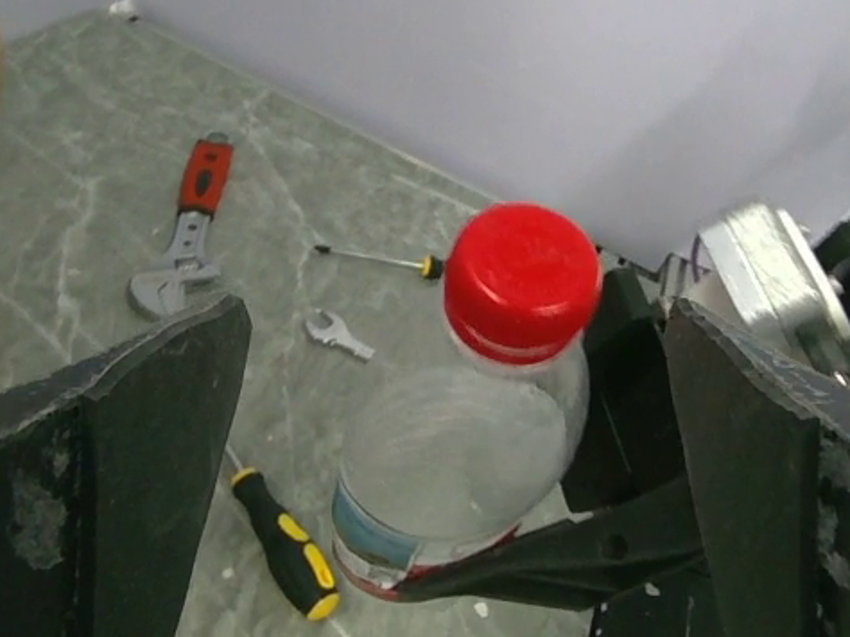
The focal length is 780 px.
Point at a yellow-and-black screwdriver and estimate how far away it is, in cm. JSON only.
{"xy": [294, 557], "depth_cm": 45.0}
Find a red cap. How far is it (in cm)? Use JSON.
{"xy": [522, 264], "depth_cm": 15.1}
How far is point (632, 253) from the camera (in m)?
0.89
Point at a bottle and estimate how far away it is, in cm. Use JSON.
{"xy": [463, 435], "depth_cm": 20.2}
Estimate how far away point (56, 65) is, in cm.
76.5
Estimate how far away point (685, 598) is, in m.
0.53
